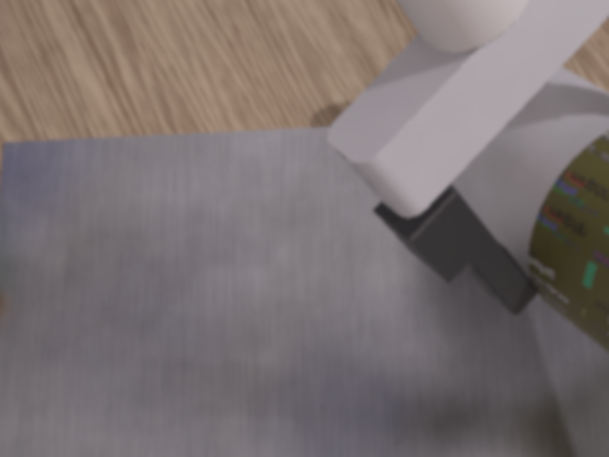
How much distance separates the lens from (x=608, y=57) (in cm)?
60.7

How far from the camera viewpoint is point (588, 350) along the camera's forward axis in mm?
534

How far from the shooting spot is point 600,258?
0.402 meters

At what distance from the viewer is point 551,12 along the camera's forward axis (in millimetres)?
366

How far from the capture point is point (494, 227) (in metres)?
0.453

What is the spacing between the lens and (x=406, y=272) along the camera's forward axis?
560mm

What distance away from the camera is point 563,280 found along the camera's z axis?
1.382 ft
